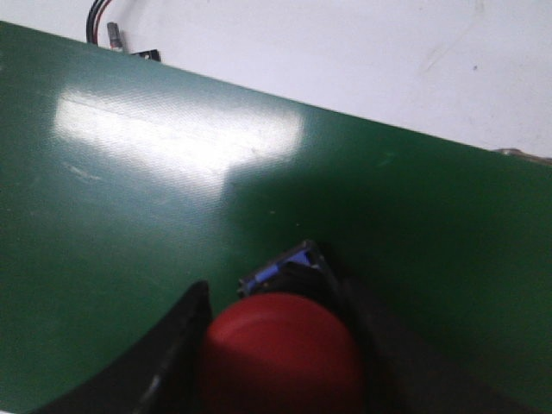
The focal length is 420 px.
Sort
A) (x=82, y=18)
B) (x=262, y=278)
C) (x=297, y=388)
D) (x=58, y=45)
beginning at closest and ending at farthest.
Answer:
(x=297, y=388) → (x=262, y=278) → (x=58, y=45) → (x=82, y=18)

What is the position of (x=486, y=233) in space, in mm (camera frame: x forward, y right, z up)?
(169, 84, -14)

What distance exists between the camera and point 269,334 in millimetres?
84

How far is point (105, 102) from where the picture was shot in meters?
0.169

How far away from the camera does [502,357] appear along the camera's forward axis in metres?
0.169

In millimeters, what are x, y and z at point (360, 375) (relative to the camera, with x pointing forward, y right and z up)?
(86, 18, -36)

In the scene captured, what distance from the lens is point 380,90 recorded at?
0.240m

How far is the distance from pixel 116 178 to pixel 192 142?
0.033 metres

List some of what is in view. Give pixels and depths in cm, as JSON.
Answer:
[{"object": "red button", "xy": [280, 354], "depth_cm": 8.2}]

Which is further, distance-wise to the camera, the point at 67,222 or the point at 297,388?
the point at 67,222

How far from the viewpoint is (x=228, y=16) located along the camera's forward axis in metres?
0.240

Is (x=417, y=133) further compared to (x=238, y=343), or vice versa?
(x=417, y=133)

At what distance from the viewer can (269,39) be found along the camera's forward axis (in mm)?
240

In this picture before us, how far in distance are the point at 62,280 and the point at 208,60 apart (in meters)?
0.138

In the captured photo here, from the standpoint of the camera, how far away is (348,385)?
0.083 meters

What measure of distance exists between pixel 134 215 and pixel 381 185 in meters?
0.099

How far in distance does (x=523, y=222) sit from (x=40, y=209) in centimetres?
19.1

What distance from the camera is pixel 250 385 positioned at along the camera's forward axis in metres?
0.081
